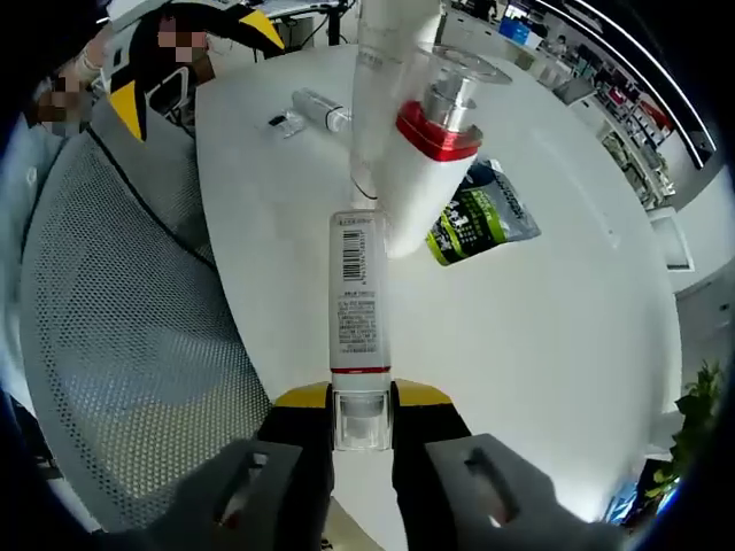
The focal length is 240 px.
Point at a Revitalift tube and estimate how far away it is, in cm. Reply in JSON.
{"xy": [358, 332], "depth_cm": 10.8}
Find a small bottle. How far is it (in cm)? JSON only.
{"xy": [327, 114], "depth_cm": 24.0}
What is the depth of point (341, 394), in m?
0.100
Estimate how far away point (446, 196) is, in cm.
13.3
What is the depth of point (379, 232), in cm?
12.6
